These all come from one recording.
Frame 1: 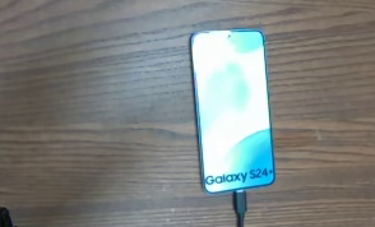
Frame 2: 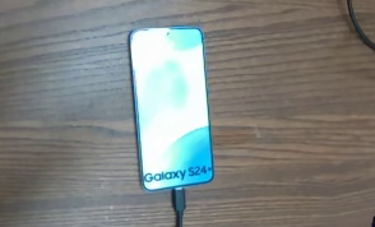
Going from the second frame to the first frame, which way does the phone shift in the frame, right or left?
right
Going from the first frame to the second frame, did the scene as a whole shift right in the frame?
no
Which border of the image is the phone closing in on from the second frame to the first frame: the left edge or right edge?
right edge
